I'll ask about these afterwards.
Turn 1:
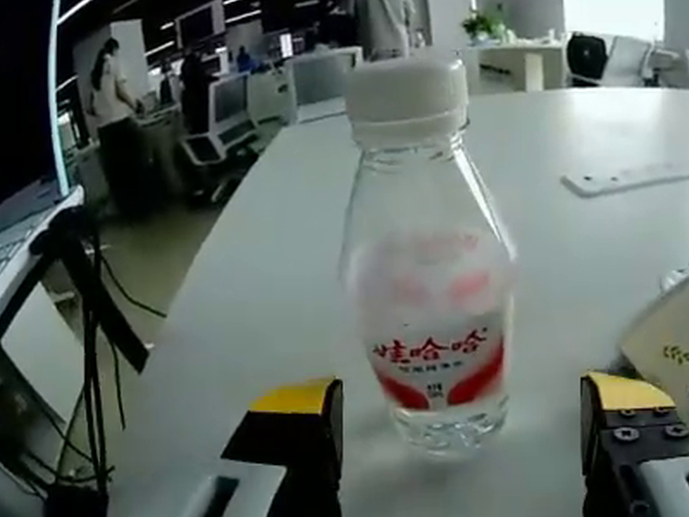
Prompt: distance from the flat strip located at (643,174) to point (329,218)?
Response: 395 mm

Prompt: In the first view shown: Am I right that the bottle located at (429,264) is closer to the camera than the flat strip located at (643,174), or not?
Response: yep

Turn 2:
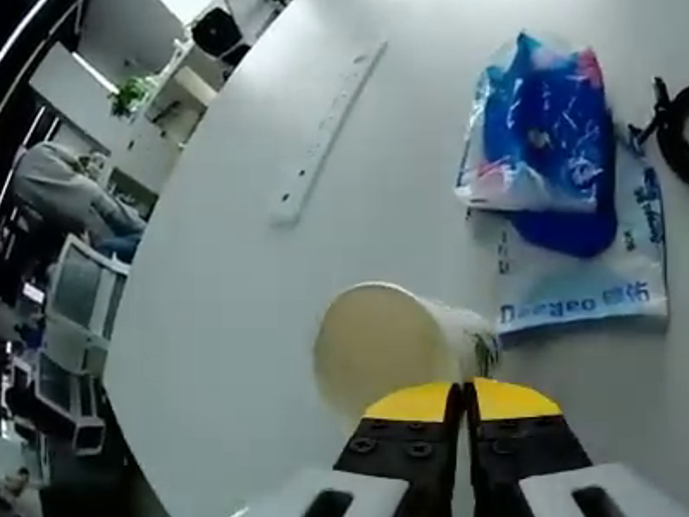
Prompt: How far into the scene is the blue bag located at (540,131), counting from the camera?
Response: 205 mm

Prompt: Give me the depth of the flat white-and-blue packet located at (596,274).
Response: 175 mm

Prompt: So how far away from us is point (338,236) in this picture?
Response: 340 mm

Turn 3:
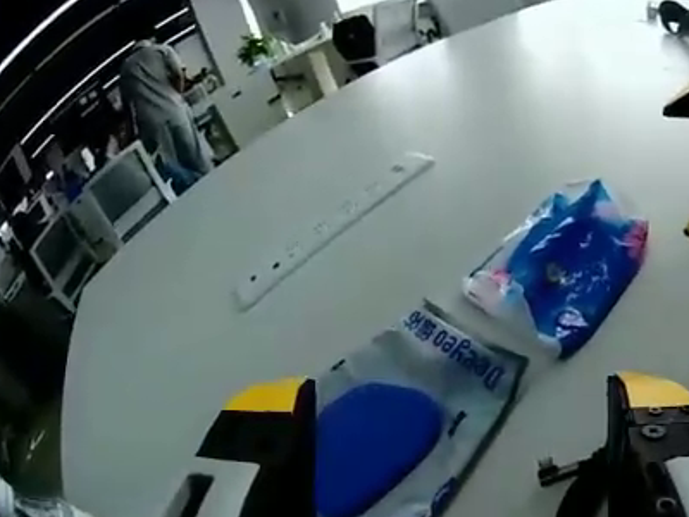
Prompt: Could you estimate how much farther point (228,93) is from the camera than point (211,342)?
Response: 2317 mm

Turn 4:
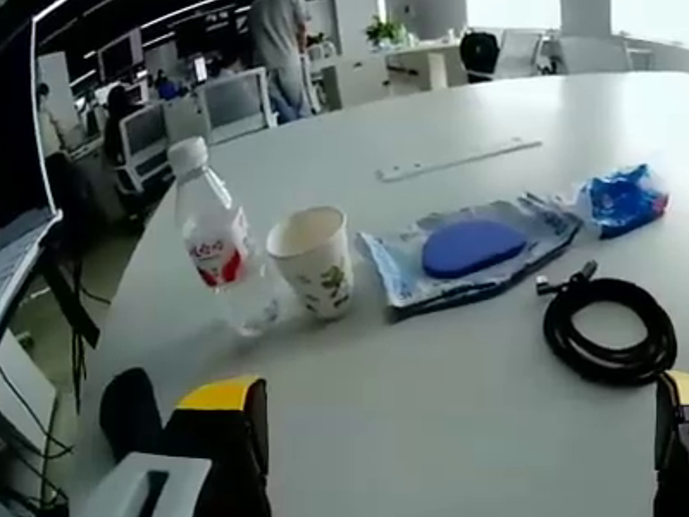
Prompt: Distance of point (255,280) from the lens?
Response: 303 mm

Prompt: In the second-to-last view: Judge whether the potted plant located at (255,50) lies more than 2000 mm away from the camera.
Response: yep

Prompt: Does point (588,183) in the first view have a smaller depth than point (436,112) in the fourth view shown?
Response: yep

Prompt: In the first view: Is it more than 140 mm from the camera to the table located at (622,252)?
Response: yep

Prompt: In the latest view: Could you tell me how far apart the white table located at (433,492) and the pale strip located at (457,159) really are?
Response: 495 mm

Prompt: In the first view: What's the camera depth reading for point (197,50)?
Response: 2646 mm

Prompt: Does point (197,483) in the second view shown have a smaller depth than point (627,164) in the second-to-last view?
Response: nope

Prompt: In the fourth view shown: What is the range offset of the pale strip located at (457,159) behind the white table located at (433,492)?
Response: 369 mm

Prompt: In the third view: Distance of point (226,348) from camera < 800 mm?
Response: yep

